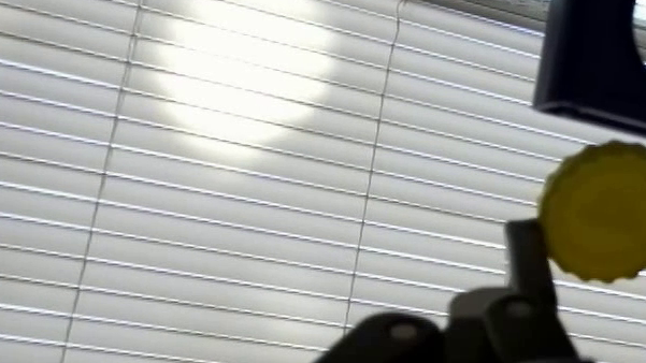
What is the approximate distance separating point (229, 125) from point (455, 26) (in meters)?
0.20

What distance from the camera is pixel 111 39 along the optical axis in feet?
2.00

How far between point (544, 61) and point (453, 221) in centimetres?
49.1

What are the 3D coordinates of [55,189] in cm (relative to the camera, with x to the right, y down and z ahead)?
(-18.5, 0.5, 60.5)

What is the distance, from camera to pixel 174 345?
61.4 cm

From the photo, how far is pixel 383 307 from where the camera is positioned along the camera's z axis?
2.072ft

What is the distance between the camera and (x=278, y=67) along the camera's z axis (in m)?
0.62

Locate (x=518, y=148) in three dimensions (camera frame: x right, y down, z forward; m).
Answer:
(0.163, -0.027, 0.643)

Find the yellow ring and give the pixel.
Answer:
(614, 212)

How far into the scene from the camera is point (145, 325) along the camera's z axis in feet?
2.01

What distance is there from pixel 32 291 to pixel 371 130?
26.6 centimetres

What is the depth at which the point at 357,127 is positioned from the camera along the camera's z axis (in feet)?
2.06

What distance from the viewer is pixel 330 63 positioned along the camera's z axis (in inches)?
24.63

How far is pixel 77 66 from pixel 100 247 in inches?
5.17

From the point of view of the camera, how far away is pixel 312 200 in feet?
2.05
